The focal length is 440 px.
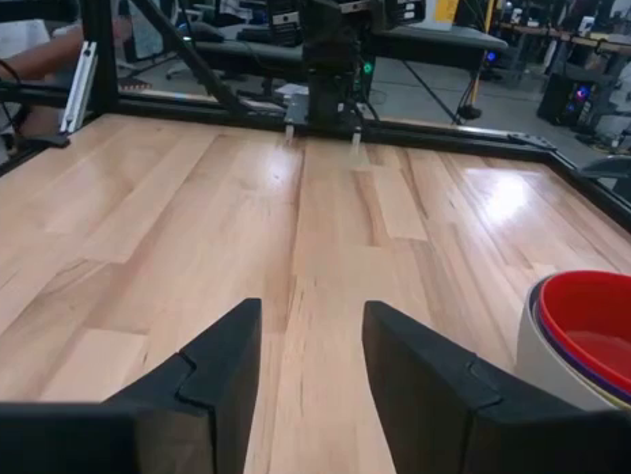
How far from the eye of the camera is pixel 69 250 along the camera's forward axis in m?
0.36

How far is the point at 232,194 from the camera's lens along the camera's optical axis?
1.624ft

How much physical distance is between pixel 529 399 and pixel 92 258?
0.36 meters

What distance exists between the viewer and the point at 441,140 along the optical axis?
740mm

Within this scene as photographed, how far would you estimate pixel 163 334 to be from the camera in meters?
0.29

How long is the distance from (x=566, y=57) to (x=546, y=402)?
4.83m

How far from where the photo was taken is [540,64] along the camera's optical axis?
4585 mm

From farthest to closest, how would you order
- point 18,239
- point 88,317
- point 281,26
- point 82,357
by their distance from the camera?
point 281,26
point 18,239
point 88,317
point 82,357

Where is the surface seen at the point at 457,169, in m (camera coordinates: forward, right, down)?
(0.673, 0.211, -0.101)

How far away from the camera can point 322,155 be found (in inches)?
25.43

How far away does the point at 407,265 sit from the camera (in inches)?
16.36

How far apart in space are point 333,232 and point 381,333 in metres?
0.36

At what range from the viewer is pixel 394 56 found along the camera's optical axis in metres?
1.02

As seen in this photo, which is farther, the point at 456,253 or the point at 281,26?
the point at 281,26

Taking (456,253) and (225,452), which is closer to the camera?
(225,452)

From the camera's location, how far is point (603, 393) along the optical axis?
0.725ft

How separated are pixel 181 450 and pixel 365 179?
0.56 metres

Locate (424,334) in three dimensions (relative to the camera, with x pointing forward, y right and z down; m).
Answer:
(0.086, 0.021, 0.019)

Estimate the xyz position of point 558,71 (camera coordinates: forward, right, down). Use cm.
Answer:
(406.0, 214.5, -146.9)

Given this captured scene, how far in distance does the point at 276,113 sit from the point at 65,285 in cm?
49.6

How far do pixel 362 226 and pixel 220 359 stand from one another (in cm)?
40.6

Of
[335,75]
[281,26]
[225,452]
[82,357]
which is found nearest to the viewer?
[225,452]
